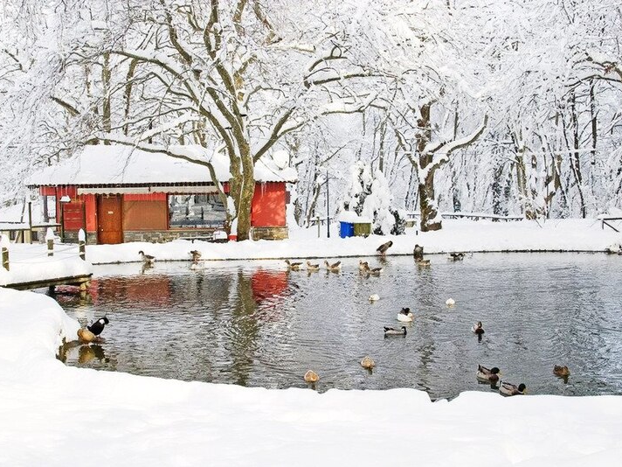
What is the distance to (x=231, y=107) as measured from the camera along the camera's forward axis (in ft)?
99.8

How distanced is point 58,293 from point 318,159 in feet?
102

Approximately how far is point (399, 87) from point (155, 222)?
49.0ft

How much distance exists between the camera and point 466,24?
35731 millimetres

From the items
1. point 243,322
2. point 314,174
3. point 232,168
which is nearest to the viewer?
point 243,322

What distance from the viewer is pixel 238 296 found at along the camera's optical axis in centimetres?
1965

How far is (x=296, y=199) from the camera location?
55.0 m

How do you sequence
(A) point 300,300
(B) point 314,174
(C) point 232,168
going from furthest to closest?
(B) point 314,174, (C) point 232,168, (A) point 300,300

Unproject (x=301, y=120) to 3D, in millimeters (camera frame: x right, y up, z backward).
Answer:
(-396, 4880, -30845)

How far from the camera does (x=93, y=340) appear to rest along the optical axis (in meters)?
14.3

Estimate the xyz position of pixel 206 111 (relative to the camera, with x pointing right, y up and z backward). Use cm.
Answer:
(-446, 520, -3053)

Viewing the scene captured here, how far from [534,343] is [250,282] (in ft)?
36.5

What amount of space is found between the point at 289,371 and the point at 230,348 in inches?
81.1

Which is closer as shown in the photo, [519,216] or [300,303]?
[300,303]

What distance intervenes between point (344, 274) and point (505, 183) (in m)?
26.3

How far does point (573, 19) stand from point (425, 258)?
10379 millimetres

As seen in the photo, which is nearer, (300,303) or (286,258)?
(300,303)

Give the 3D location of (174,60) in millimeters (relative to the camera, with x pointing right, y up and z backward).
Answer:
(-5721, 7220, -29936)

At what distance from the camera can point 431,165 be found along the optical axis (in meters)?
35.6

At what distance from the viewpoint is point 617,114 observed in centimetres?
3368

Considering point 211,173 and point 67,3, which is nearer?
point 67,3

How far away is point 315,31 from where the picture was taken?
29875 mm

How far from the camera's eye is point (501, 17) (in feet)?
105
